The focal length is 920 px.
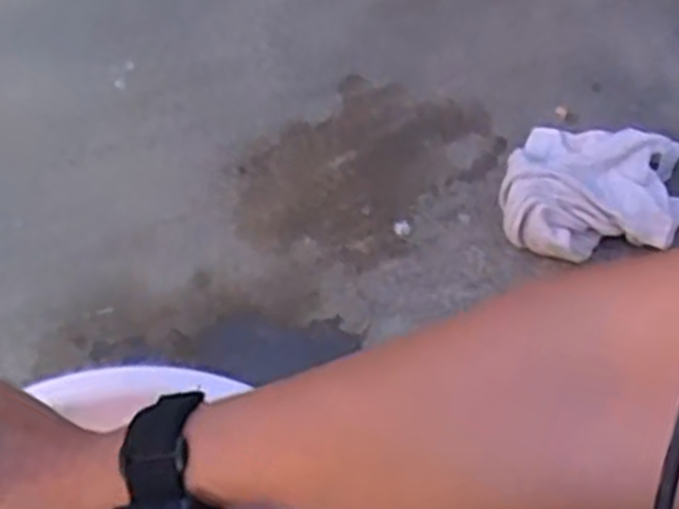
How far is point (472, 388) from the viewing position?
335 millimetres

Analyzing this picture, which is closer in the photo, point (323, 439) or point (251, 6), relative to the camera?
point (323, 439)

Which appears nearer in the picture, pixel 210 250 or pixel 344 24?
pixel 210 250

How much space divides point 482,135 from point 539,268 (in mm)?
186

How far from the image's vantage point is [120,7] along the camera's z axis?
1.192m

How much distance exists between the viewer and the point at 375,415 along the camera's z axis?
0.354m

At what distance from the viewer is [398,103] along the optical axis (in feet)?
3.522

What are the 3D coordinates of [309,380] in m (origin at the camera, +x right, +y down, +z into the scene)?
(-0.012, 0.050, 0.368)

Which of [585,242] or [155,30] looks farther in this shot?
[155,30]

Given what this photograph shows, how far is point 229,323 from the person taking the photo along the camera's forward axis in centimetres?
97.3

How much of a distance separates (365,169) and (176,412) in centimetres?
66.3

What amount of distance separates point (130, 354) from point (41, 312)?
0.105 metres

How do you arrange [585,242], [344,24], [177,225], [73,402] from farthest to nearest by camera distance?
[344,24] > [177,225] > [585,242] > [73,402]

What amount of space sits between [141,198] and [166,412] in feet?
2.219

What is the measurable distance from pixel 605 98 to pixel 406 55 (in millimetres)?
247

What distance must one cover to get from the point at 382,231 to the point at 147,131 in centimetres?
31.1

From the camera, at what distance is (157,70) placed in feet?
3.754

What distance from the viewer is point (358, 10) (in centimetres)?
115.4

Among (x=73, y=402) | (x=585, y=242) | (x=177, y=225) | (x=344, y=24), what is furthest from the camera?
(x=344, y=24)

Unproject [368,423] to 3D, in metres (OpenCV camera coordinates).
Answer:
(0.011, 0.065, 0.356)

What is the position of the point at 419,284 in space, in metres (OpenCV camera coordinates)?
(0.084, 0.032, 0.967)

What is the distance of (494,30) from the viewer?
1120mm

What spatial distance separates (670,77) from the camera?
3.539 ft
